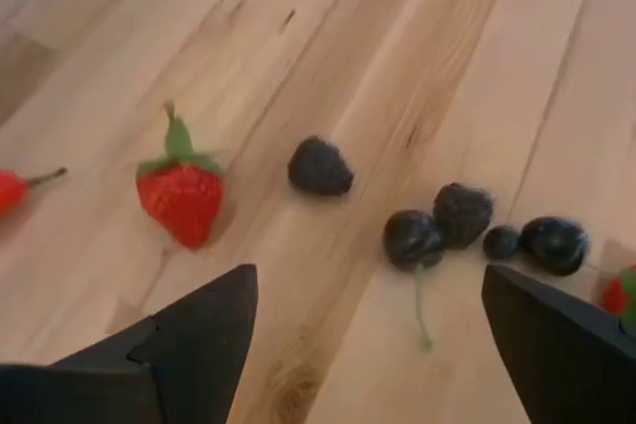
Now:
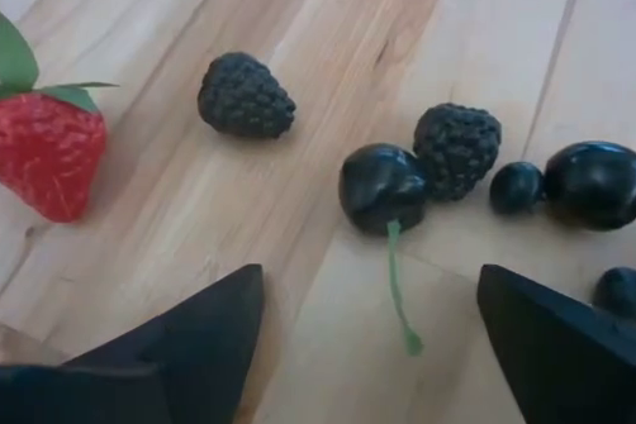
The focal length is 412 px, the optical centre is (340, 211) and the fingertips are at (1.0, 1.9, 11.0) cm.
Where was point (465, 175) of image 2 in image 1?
[469, 234]
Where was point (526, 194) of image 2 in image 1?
[507, 248]
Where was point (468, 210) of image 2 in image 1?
[469, 255]
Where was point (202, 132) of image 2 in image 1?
[283, 187]
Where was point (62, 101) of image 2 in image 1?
[204, 171]
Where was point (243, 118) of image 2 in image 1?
[319, 185]
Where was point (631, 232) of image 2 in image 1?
[576, 277]
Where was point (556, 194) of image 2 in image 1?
[528, 250]
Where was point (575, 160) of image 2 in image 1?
[541, 228]
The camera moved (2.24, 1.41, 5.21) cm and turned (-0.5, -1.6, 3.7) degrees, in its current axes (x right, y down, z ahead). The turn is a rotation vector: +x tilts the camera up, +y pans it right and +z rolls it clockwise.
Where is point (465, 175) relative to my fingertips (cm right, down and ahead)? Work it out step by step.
Same point in image 1: (469, 234)
Lens distortion: small
Without the rotation = (469, 234) rotated by (0.5, 1.6, -3.7) degrees = (483, 222)
Shift in y = 222 − 175 = 47 px
Pixels from centre = 222 − 211 = 11 px
Depth = (focal length × move down − pixels from centre × move ahead) / shift = (412 × 1.41 − 11 × 5.21) / 47 = (580.92 − 57.31) / 47 = 523.61 / 47 = 11.1 cm
Right of the camera = (x − centre x) × depth / focal length = (465 − 340) × 11.1 / 412 = 3.4 cm
Down from the camera = (y − centre y) × depth / focal length = (175 − 211) × 11.1 / 412 = -1.0 cm
Offset = (right, down, depth) − fingertips = (3.4, -1.0, 11.1) − (1.0, 1.9, 11.0) = (2.4, -2.9, 0.1) cm
If I closed now, would that point be between the fingertips? no
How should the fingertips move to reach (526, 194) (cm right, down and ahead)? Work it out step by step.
Same point in image 1: (507, 248)
Lens distortion: small
Without the rotation = (507, 248) rotated by (0.5, 1.6, -3.7) degrees = (522, 233)
Shift in y = 233 − 194 = 39 px
Pixels from centre = 233 − 211 = 22 px
Depth = (focal length × move down − pixels from centre × move ahead) / shift = (412 × 1.41 − 22 × 5.21) / 39 = (580.92 − 114.62) / 39 = 466.3 / 39 = 12.0 cm
Right of the camera = (x − centre x) × depth / focal length = (526 − 340) × 12.0 / 412 = 5.4 cm
Down from the camera = (y − centre y) × depth / focal length = (194 − 211) × 12.0 / 412 = -0.5 cm
Offset = (right, down, depth) − fingertips = (5.4, -0.5, 12.0) − (1.0, 1.9, 11.0) = (4.4, -2.4, 1.0) cm
If I closed now, would that point be between the fingertips? no
